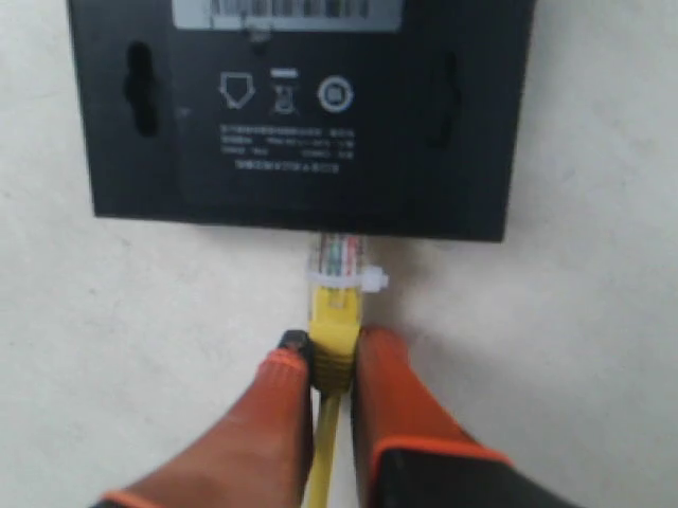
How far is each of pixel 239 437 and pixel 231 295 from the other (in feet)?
0.211

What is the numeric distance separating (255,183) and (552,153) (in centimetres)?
6.5

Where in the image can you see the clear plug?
[341, 264]

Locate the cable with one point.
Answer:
(337, 319)

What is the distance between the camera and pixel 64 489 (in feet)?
0.547

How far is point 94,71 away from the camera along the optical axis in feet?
0.316

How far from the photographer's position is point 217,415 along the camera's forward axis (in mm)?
148

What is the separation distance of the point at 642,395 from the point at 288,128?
10.6 cm

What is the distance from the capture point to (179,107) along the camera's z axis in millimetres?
96

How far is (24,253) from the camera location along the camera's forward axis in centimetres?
14.3

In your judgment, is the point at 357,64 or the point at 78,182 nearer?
the point at 357,64

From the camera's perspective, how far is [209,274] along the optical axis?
5.34 inches

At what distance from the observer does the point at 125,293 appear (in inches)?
5.57

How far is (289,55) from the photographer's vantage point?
0.090 meters

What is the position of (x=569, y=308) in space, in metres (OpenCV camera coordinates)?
(0.054, 0.018, 0.124)

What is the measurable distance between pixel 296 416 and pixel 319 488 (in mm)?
43

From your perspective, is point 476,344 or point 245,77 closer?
point 245,77

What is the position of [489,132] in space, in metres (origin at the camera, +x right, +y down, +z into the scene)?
(0.027, -0.017, 0.092)

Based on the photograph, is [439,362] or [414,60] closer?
[414,60]
